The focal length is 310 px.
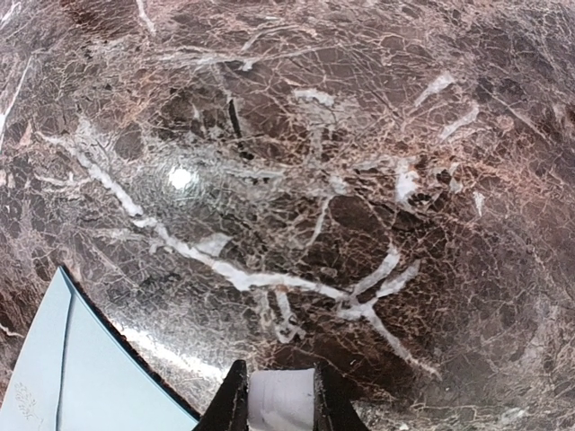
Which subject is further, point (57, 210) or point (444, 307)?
point (57, 210)

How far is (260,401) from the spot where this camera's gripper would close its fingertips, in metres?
0.015

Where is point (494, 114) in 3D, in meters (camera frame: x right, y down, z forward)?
(0.087, -0.041, 0.099)

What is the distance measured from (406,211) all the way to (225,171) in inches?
2.69

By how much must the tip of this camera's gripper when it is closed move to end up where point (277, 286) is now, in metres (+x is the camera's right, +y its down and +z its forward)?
(-0.001, -0.026, 0.016)

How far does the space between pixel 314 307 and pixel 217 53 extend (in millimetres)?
110

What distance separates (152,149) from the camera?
120 millimetres

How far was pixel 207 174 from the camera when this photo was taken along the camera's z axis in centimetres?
11.5

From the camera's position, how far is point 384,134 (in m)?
0.106

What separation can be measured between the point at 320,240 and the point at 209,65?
0.279ft

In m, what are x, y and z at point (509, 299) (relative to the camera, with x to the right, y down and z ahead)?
(0.092, 0.033, 0.096)

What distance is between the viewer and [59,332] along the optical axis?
0.405 ft

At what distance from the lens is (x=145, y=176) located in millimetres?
120

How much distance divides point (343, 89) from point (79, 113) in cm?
12.7

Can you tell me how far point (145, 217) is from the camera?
0.119 metres

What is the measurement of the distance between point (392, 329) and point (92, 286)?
130mm

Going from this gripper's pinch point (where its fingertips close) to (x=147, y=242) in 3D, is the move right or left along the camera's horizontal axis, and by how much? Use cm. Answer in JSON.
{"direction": "left", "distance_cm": 5.4}

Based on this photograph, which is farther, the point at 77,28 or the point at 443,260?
the point at 77,28

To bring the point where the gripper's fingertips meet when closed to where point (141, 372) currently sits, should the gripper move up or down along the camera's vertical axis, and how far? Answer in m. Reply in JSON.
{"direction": "down", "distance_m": 0.018}

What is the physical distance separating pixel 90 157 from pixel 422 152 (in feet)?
0.472

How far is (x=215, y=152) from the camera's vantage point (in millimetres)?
115

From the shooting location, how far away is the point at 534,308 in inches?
3.68

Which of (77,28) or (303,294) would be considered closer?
(303,294)

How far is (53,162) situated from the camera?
0.425 ft

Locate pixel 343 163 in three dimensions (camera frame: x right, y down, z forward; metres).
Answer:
(0.023, -0.019, 0.108)
